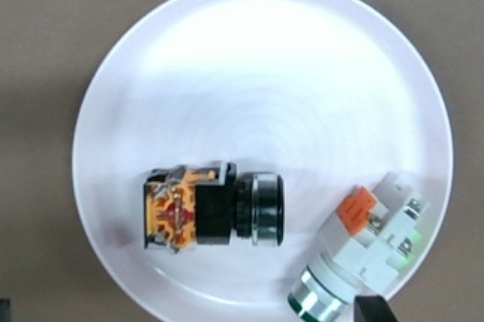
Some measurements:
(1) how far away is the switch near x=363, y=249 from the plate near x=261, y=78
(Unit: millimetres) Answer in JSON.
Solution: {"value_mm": 95}
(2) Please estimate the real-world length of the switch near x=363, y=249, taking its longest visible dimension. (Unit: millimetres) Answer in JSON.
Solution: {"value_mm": 84}
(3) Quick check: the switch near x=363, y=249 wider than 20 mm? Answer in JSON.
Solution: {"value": true}
